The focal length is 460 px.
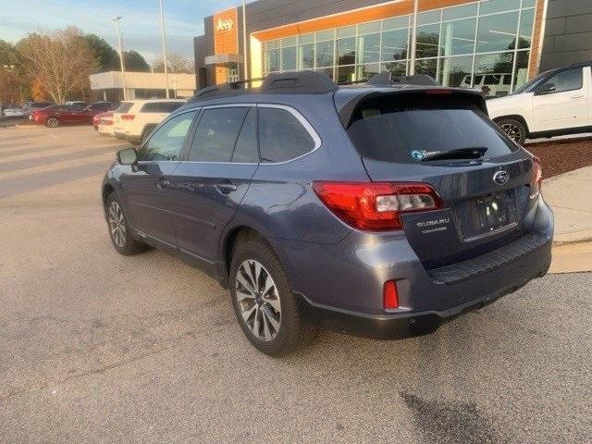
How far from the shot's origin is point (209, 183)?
3369 millimetres

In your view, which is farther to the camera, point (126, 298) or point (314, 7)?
point (314, 7)

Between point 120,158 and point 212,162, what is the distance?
154 centimetres

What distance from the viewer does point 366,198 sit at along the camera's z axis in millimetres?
2334

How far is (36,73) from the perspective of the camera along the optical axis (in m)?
57.8

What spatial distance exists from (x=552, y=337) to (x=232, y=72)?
34664 millimetres

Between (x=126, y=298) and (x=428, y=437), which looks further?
(x=126, y=298)

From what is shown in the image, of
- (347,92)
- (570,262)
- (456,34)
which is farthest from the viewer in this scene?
(456,34)

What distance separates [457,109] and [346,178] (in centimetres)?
116

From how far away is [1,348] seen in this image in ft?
10.7

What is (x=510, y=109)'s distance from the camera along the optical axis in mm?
10094

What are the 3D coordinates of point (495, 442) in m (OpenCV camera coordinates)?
(0.99, 1.09, 2.27)

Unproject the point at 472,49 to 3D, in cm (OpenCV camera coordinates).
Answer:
(736, -721, 1917)

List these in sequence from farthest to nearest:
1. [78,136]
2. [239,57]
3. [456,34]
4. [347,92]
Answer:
[239,57] > [78,136] > [456,34] > [347,92]

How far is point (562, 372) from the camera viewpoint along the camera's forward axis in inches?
111

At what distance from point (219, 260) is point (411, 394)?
62.8 inches

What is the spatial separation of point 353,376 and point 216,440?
948 mm

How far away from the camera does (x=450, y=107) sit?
3.03 metres

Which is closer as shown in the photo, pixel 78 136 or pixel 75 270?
pixel 75 270

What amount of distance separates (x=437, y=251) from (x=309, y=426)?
3.79 feet

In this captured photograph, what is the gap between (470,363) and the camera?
296cm

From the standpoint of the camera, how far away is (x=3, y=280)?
457 cm

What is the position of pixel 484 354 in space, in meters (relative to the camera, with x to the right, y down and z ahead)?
(1.25, 0.88, 3.05)
